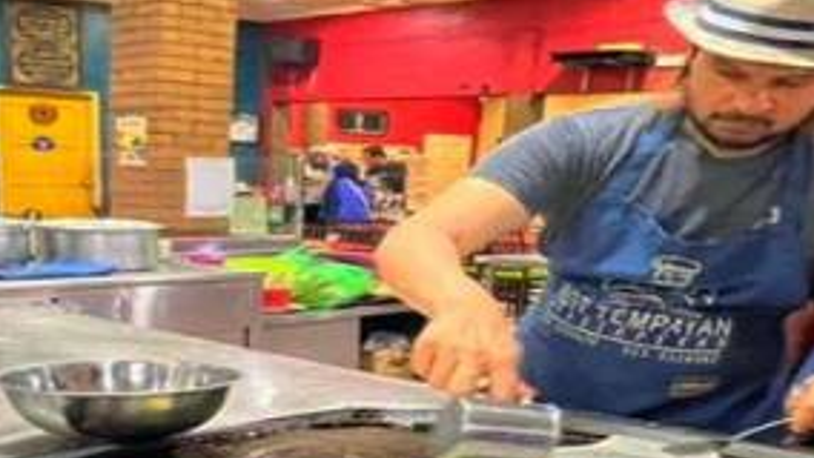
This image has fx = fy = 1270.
How far back from the lens is the spot at pixel (520,456)? 132 cm
Can you estimate how far the stainless steel bowl near (118,396) is from the straw fedora hat near (795,12)? 87 cm
Does the spot at pixel (652,176) appear deeper in the image than the stainless steel bowl near (118,396)? yes
What's the distance from my viewpoint to the straw fedora hat near (795,12)? 144 cm
What is the distance between the camera and the spot at pixel (652,390)? 161 cm
